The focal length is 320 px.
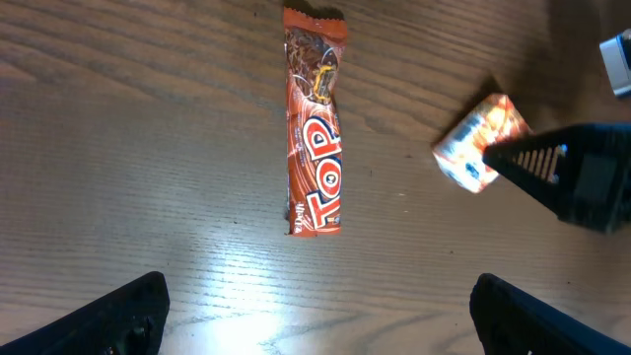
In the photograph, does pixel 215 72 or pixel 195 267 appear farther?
pixel 195 267

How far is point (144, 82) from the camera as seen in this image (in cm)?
23.4

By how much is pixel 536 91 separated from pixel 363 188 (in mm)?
189

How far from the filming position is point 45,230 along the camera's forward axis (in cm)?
24.5

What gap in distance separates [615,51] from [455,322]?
0.930ft

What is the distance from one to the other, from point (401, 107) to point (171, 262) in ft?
0.781

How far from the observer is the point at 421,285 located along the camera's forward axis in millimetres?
327

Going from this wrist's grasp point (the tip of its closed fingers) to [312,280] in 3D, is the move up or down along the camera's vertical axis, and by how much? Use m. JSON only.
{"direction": "down", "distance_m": 0.062}

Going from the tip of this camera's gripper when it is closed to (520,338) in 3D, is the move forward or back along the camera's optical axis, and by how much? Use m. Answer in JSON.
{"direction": "back", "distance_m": 0.022}

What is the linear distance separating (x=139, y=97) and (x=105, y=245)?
4.84 inches

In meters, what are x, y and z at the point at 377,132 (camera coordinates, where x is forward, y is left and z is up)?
(0.278, -0.051, 0.040)

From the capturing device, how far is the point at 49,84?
22.3cm

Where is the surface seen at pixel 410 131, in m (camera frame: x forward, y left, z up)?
(0.284, -0.082, 0.042)

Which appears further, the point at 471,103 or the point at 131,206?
the point at 471,103

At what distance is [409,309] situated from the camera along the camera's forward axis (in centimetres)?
33.2

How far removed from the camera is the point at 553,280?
1.188 feet

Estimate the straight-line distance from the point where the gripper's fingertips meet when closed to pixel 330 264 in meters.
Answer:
0.212

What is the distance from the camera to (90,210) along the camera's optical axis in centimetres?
24.9

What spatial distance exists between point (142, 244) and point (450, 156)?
27.0 cm

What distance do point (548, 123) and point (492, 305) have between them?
11.82 inches

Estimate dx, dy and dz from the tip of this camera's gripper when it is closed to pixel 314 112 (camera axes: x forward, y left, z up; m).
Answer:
(0.145, 0.002, 0.083)

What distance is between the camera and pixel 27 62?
217 mm

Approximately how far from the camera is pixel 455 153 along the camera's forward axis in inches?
10.83

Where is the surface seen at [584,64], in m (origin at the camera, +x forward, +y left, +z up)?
(0.301, -0.253, 0.109)

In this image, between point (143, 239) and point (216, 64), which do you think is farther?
point (143, 239)
